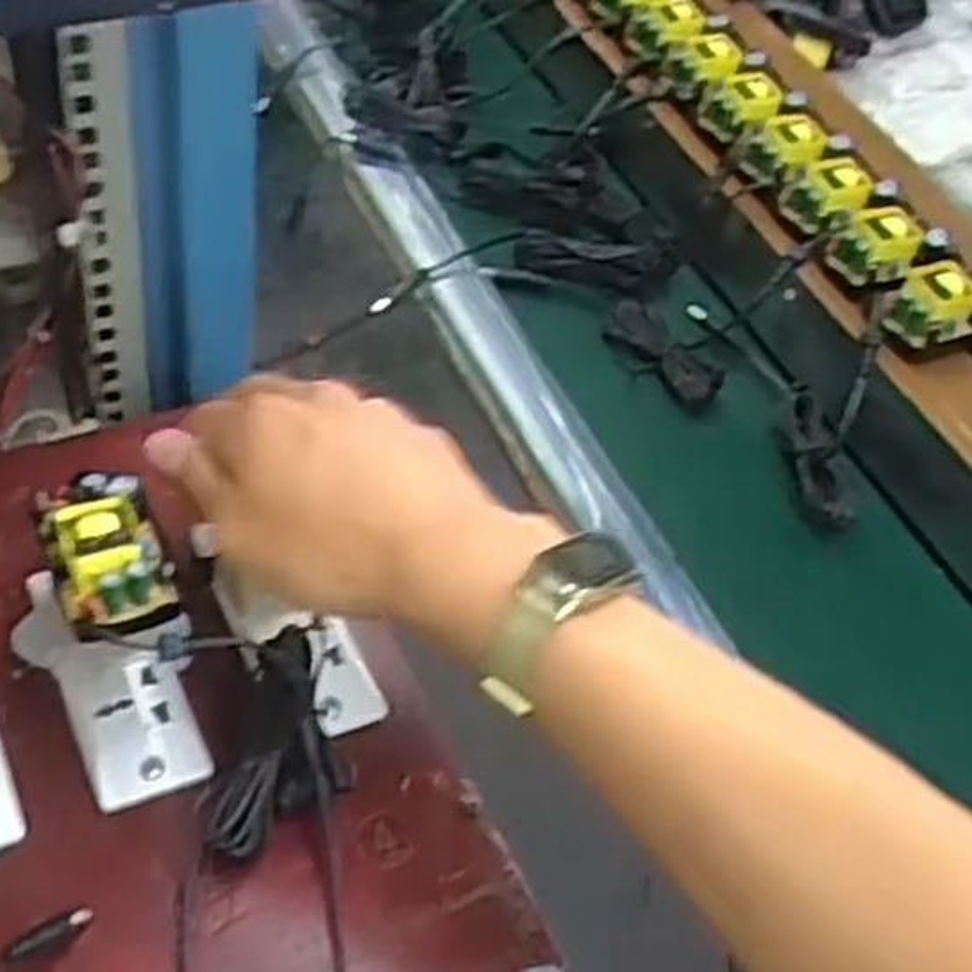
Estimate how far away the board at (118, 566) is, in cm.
48.9
